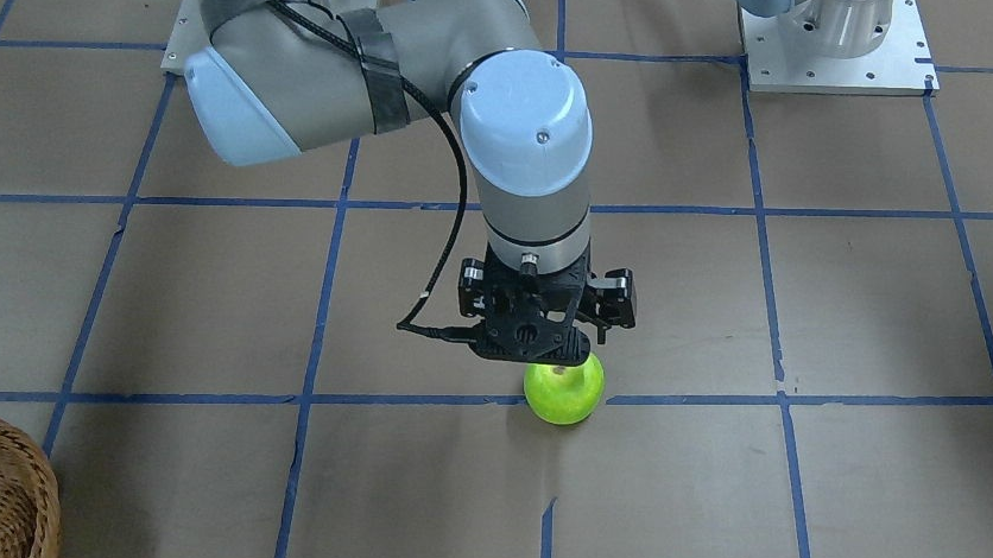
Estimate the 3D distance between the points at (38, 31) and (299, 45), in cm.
80.2
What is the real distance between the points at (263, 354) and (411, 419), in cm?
17.6
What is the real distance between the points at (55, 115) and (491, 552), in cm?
75.6
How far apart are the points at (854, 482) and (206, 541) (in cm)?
62.3
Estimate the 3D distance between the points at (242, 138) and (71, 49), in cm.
74.6
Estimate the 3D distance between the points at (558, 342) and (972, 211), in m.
0.63
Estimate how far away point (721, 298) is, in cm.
92.2
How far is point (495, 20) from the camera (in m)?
0.54
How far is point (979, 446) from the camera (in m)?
0.85
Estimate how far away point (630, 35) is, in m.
1.11
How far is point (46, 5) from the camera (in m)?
1.09
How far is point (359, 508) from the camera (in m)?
0.79
